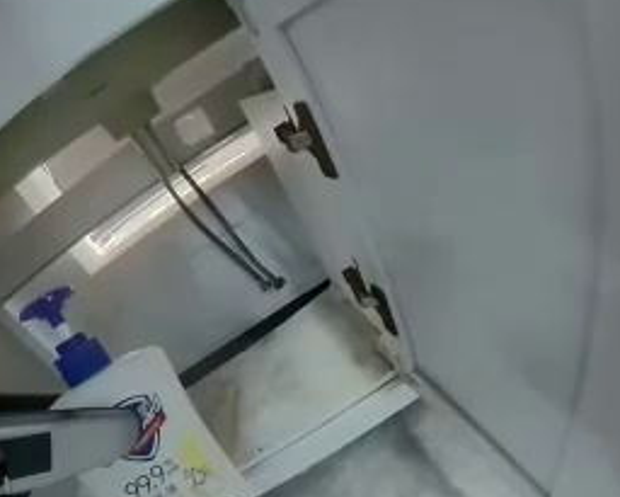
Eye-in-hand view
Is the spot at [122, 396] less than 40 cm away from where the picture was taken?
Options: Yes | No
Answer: Yes
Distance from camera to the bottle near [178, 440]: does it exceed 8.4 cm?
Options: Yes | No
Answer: Yes
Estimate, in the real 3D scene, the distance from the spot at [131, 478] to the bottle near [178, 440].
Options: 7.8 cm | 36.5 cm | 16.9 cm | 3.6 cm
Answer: 3.6 cm
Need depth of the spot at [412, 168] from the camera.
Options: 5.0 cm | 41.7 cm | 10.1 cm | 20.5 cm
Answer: 20.5 cm
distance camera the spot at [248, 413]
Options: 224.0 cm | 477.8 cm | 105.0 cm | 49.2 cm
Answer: 49.2 cm
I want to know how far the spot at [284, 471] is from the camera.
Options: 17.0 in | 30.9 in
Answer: 17.0 in
